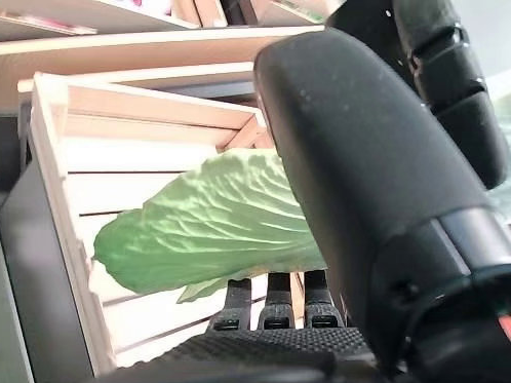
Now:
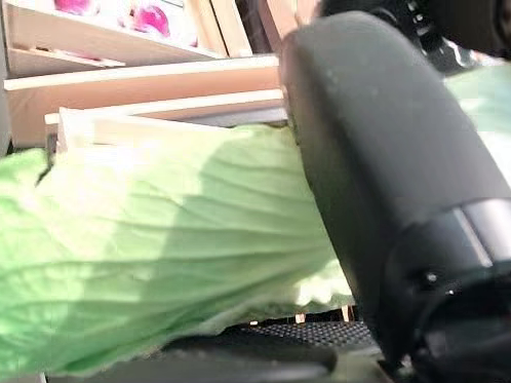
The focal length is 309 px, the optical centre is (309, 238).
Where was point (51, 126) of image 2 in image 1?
[25, 95]
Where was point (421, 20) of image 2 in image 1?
out of view
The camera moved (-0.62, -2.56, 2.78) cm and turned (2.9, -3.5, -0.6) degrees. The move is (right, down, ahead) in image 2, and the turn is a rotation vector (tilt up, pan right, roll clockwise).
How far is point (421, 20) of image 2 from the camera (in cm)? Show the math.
Same point in image 1: out of view, so can't triangulate
Estimated depth ≈ 16.1 cm
